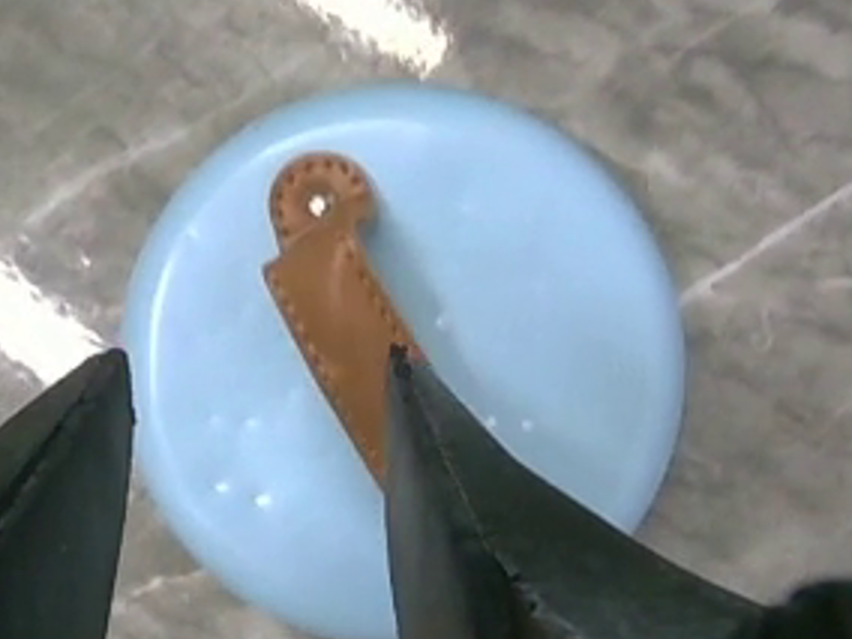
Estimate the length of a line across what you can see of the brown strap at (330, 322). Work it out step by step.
Actual span ≈ 1.8 cm
Edge pixels: (291, 334), (392, 305)
Span in the image = sqrt((392 - 291)^2 + (334 - 305)^2) = 105 px
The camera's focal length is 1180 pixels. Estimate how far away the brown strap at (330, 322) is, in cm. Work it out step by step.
Distance = focal length * actual span / span in the image = 1180 * 1.8 / 105 = 20.2 cm
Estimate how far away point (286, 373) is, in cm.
21.6
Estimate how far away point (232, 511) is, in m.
0.217
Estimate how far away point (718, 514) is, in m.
0.230
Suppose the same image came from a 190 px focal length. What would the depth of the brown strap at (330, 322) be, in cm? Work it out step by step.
Distance = focal length * actual span / span in the image = 190 * 1.8 / 105 = 3.3 cm
